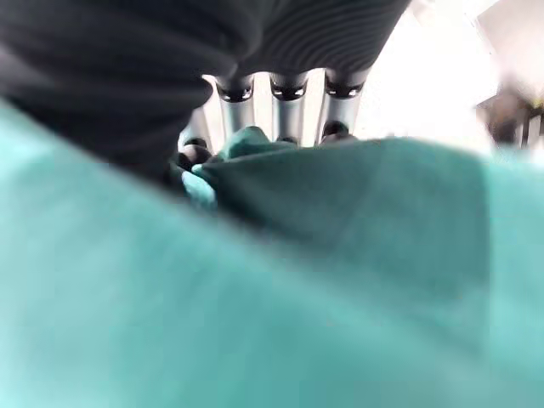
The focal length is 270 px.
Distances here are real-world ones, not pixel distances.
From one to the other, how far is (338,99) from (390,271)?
7.9 centimetres

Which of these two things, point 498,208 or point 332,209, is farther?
point 332,209

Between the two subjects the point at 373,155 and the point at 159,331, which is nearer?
the point at 159,331

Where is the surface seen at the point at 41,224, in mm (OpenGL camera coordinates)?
(-32, -1, -39)

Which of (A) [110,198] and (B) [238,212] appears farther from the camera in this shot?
(B) [238,212]

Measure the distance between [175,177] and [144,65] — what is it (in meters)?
0.03

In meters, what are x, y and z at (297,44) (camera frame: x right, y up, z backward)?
(0.009, 0.040, -0.063)

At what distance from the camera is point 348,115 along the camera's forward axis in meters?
0.11

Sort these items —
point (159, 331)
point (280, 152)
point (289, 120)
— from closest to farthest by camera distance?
point (159, 331) → point (280, 152) → point (289, 120)

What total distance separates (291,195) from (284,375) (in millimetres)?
49

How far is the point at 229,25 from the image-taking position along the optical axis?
0.143 ft

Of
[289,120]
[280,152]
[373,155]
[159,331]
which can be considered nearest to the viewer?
[159,331]

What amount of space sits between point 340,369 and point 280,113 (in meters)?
0.11

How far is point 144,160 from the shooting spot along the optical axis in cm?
6.1

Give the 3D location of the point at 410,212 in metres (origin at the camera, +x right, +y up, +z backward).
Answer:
(0.035, 0.001, -0.062)

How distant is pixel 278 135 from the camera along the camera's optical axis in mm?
138

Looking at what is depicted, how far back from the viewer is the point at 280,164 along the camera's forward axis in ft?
0.30

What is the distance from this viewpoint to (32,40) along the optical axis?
34 mm

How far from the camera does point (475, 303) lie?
45mm

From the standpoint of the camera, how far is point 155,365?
6.3 centimetres

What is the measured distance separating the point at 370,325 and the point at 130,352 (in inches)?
2.15

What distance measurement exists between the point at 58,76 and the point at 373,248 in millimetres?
76

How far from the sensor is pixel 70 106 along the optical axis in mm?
50
